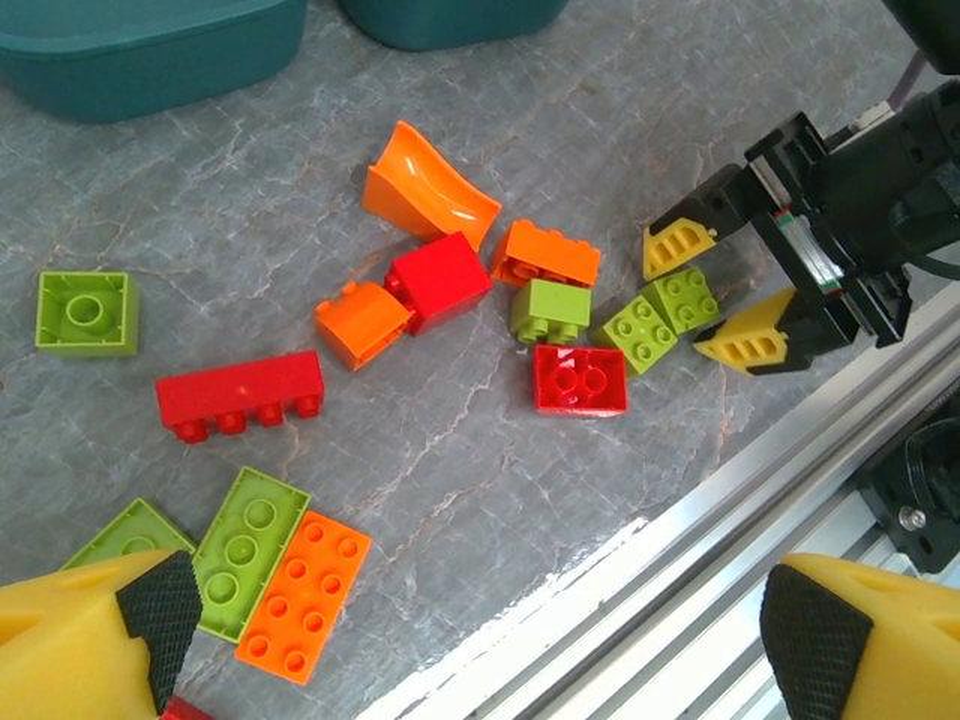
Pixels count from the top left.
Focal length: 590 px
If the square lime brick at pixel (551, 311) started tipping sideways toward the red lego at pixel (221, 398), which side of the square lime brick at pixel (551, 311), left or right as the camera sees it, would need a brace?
left

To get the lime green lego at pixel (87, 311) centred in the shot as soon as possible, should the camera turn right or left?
left

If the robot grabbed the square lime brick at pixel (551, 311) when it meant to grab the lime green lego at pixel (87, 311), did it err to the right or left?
right

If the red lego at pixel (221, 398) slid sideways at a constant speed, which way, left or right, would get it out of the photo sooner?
left

